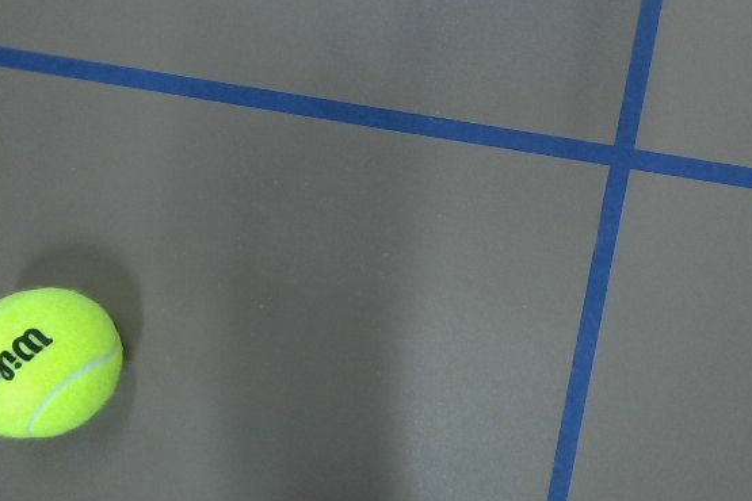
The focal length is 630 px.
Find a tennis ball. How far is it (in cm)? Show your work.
Location: (45, 347)
Edges: (45, 289), (45, 436)
Span in the image = 436 - 289 = 147 px
Physical span ~ 6.5 cm
Depth = focal length * physical span / span in the image = 630 * 6.5 / 147 = 27.9 cm
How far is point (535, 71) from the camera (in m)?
0.310
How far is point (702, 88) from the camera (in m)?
0.305
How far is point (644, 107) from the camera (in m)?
0.308
